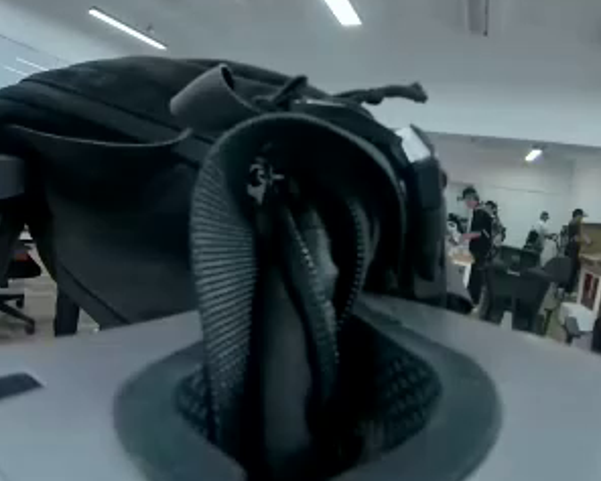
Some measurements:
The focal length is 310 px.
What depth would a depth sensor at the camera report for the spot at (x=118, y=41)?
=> about 4.13 m
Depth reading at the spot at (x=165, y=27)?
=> about 4.34 m
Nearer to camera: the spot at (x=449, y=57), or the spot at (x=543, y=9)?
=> the spot at (x=543, y=9)
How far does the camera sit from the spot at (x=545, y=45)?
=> about 2.38 m
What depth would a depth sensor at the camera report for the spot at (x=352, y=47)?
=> about 3.52 m
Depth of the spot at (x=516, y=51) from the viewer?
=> about 2.57 m
